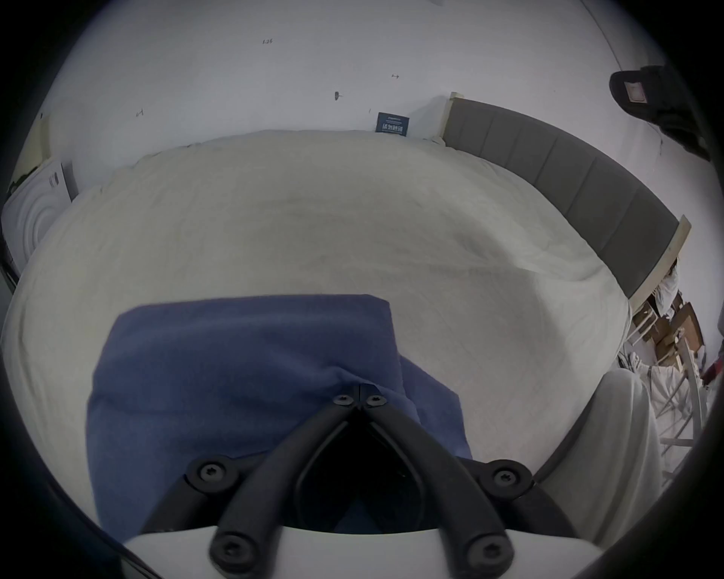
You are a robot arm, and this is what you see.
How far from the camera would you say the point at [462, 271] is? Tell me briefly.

The depth is 22 cm.

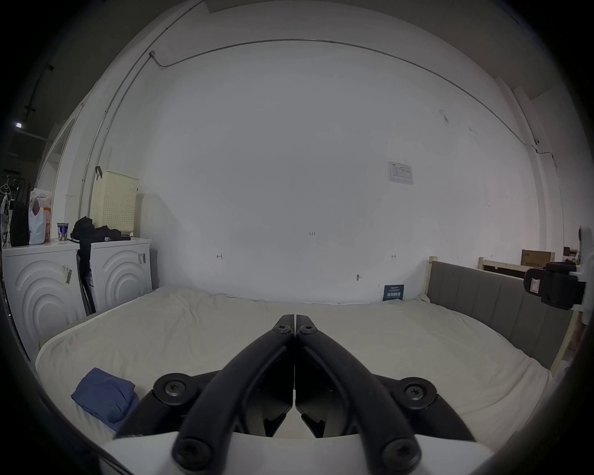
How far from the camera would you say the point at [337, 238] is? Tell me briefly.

The depth is 116 cm.

